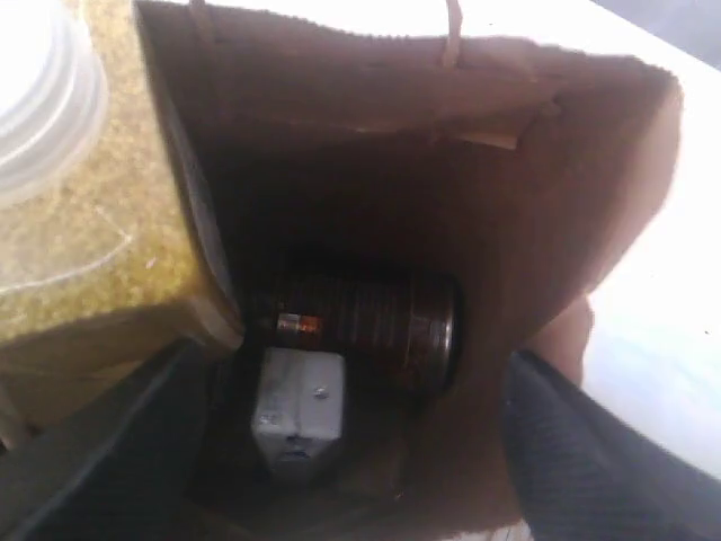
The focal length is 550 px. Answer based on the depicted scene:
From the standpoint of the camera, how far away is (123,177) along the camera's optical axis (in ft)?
0.337

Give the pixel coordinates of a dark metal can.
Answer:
(361, 321)

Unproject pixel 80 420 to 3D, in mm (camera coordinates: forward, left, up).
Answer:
(83, 41, -26)

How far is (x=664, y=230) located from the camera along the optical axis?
0.423 m

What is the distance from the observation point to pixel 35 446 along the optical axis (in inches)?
2.98

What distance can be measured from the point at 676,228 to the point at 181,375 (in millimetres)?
424

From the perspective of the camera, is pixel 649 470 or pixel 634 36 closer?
pixel 649 470

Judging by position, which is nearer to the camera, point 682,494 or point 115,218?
point 682,494

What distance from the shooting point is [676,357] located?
0.394 metres

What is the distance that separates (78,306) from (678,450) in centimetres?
40.2

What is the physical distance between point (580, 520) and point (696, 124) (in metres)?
0.463

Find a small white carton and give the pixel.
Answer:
(299, 411)

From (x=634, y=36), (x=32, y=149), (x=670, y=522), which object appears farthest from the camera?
(x=634, y=36)

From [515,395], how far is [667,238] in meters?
0.369

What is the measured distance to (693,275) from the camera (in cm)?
41.4

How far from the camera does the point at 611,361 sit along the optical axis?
0.389 metres

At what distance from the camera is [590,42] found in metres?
0.473

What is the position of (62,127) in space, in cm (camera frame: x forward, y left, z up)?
(8.7, 4.6, 1.8)

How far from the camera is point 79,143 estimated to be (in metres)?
0.092
